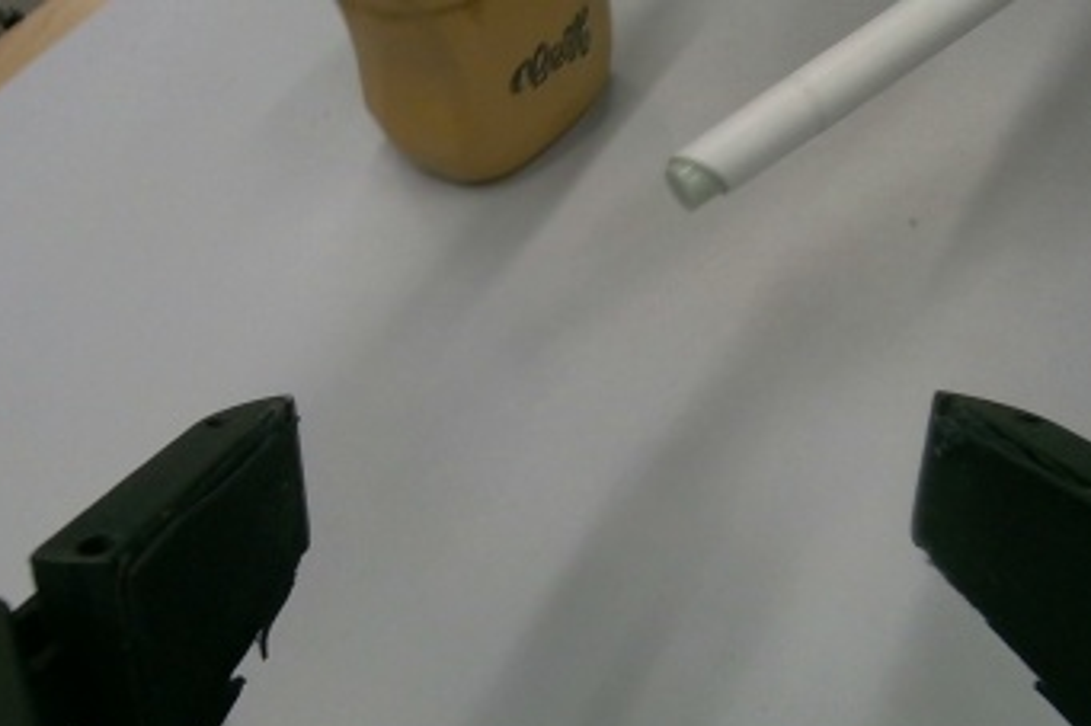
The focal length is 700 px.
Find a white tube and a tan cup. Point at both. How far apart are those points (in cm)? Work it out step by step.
White tube: at (855, 71), depth ≈ 12.9 cm
Tan cup: at (484, 71), depth ≈ 19.3 cm
Difference in the image plane ≈ 7.9 cm
Depth difference = 19.3 − 12.9 = 6.4 cm
Total distance = √(difference in the image plane² + depth difference²) = √(7.9² + 6.4²) = 10.2 cm
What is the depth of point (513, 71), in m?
0.197
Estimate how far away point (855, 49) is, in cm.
12.9
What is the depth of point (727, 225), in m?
0.202
